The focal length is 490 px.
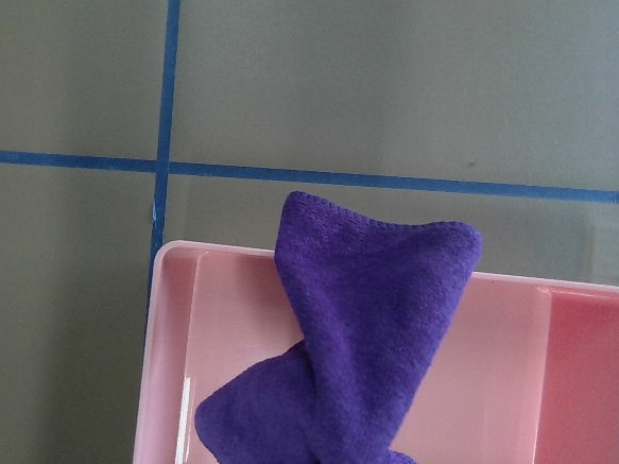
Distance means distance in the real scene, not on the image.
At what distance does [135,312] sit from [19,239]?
0.112m

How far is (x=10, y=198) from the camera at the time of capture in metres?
0.397

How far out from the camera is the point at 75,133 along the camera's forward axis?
0.400 meters

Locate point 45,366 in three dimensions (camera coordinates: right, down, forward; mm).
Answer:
(-218, 111, 401)

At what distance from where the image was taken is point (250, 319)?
0.403 meters

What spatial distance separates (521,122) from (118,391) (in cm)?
40.9

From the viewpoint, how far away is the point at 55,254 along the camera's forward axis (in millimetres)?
400

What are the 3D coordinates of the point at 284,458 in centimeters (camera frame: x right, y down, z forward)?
(-1.2, 10.2, 22.3)

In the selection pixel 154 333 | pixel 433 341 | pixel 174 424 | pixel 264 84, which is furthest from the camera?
pixel 264 84

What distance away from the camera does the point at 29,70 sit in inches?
15.63

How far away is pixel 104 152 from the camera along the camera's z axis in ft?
1.318

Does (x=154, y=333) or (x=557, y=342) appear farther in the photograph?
(x=557, y=342)

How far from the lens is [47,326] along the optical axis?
40.0cm

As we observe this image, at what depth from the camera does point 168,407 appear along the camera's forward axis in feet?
1.179

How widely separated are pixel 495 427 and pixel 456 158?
0.231m

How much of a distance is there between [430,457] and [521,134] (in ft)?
0.937

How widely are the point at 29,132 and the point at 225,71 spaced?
16.9cm

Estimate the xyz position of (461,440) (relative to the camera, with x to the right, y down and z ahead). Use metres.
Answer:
(0.128, 0.176, 0.419)

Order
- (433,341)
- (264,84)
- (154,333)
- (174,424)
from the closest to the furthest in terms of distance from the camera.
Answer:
(433,341) → (154,333) → (174,424) → (264,84)

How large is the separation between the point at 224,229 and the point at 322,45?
17.6cm

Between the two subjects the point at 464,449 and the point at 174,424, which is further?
the point at 464,449

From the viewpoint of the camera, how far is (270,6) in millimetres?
410

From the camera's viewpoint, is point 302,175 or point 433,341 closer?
point 433,341
